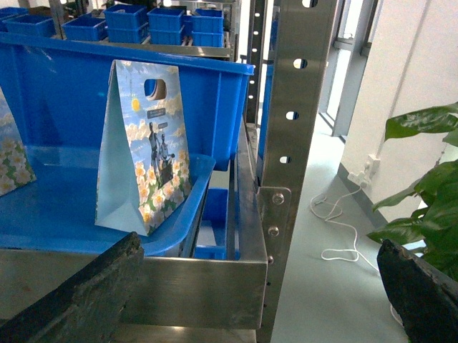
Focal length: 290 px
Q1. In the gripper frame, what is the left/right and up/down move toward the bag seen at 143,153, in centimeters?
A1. 9.8 centimeters to the left / 4.3 centimeters down

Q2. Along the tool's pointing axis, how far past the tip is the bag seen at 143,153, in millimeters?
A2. 163 millimeters

